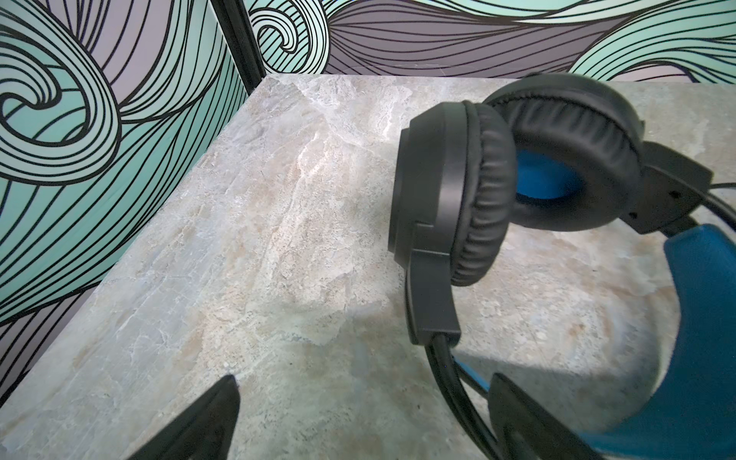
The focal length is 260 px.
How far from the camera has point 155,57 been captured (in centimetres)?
28.1

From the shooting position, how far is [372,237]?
0.21 m

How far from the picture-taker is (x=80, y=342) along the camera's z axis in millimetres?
179

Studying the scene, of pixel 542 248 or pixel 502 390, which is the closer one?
pixel 502 390

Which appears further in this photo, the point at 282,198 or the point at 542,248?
the point at 282,198

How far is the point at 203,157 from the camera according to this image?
0.29 meters

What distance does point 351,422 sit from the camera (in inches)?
5.60

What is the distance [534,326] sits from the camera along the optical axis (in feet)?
0.54

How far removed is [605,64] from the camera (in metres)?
0.33

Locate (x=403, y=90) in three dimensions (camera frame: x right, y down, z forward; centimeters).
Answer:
(5.3, -18.0, 34.0)

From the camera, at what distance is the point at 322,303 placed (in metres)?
0.18

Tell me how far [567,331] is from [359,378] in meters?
0.13

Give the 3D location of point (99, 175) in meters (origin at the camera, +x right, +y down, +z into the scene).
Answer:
(-0.247, -0.054, 0.242)

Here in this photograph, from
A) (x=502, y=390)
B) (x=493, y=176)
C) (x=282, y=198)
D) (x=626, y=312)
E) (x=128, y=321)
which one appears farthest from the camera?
(x=282, y=198)

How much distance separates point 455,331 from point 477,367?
6.4 centimetres

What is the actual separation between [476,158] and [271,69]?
1.393 ft

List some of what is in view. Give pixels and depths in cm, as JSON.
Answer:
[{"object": "black headset", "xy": [458, 191], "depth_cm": 11.4}]

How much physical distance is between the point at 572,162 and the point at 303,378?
19.0 cm
